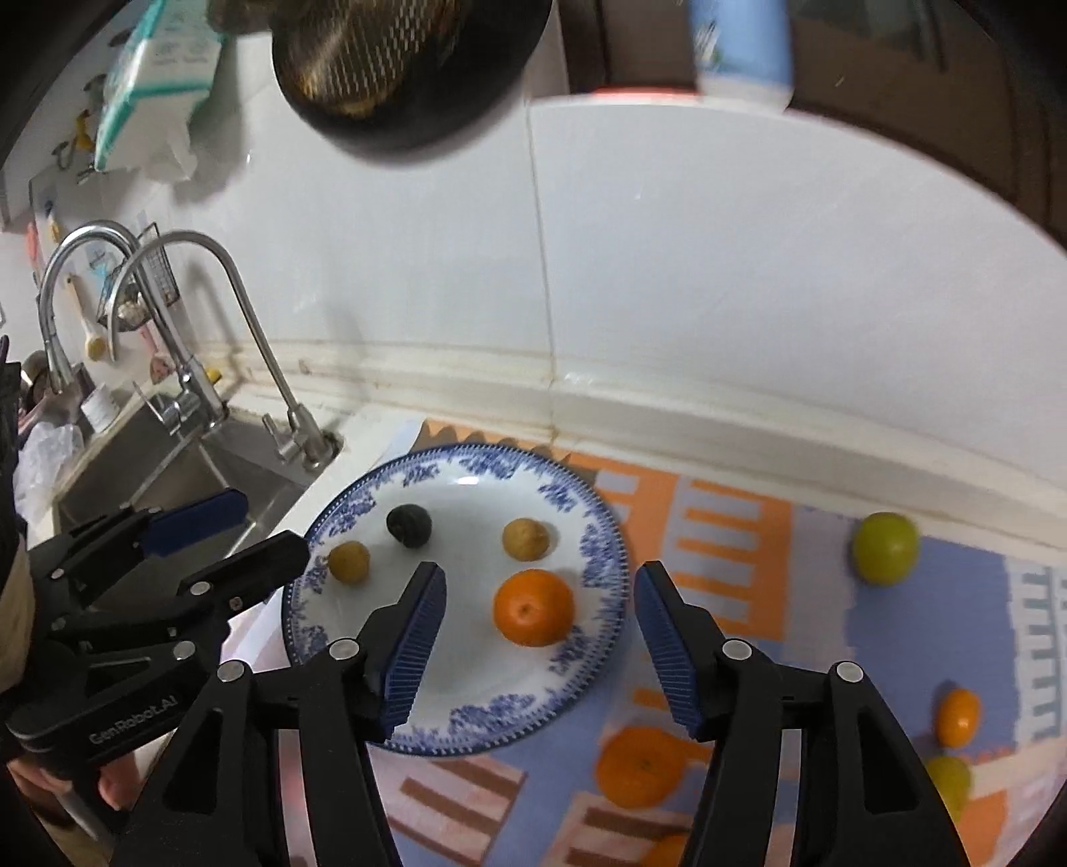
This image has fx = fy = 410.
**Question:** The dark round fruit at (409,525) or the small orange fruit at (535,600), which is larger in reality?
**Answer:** small orange fruit

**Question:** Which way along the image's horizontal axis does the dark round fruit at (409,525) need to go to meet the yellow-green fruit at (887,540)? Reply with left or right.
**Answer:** right

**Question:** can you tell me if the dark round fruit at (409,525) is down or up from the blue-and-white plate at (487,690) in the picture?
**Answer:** up

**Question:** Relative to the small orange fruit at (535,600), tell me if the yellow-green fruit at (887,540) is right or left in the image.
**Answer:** right

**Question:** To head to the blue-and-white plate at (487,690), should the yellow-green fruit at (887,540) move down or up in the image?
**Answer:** down

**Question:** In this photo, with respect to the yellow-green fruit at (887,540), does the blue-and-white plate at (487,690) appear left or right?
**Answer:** left

